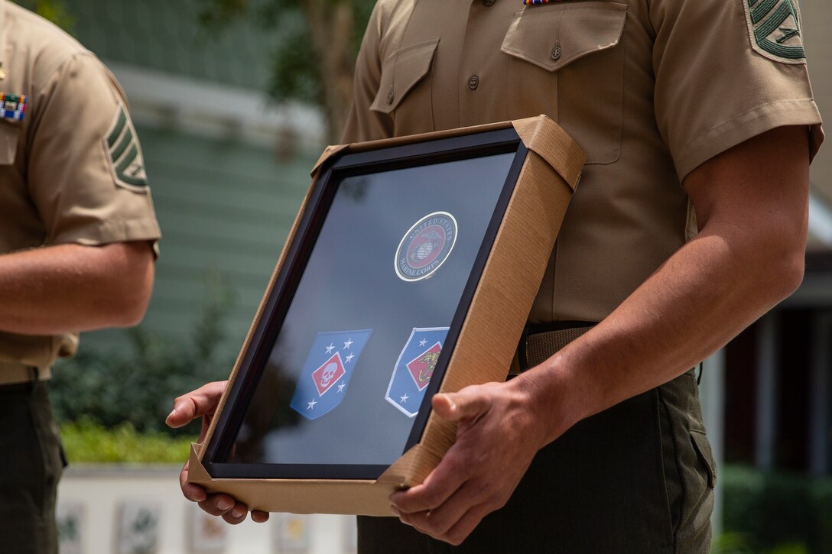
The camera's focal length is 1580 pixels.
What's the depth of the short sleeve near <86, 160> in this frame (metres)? 1.9
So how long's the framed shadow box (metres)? 0.4
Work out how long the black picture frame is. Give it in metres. 0.4
